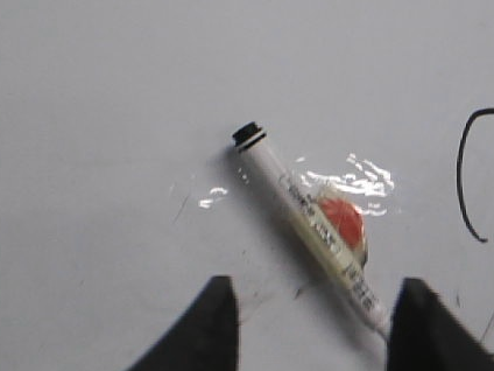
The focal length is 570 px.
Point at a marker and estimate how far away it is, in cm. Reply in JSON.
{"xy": [322, 238], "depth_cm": 26.1}
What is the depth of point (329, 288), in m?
0.286
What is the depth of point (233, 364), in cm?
10.6
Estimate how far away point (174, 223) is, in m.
0.264
